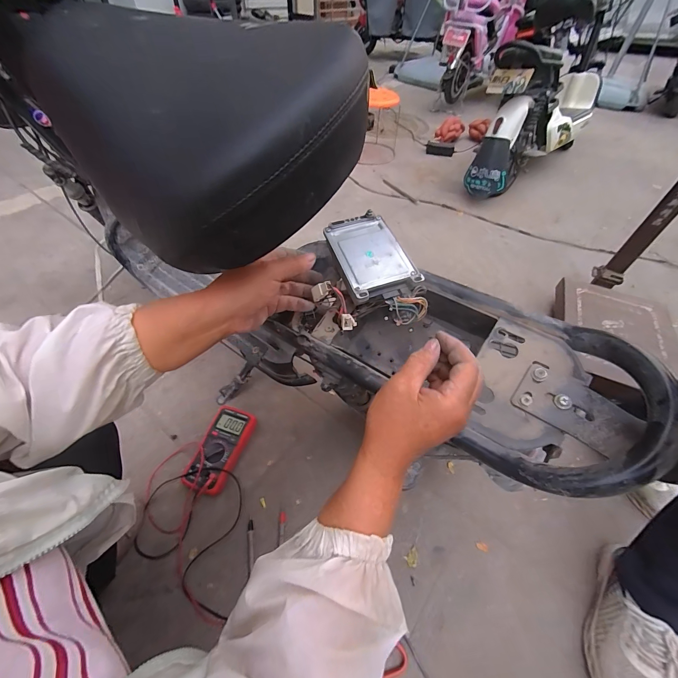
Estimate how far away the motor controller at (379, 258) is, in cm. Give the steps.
Edge pixels: (353, 218), (391, 298)
Real size ≈ 10.5 cm
Apparent size = sqrt((391 - 353)^2 + (298 - 218)^2) = 89 px
Focal length ≈ 310 px
Distance from the camera = focal length * real size / apparent size = 310 * 10.5 / 89 = 36.6 cm
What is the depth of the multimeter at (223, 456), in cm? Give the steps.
Edge pixels: (242, 410), (198, 491)
Real size ≈ 21.1 cm
Apparent size = sqrt((242 - 198)^2 + (491 - 410)^2) = 92 px
Distance from the camera = focal length * real size / apparent size = 310 * 21.1 / 92 = 71.1 cm
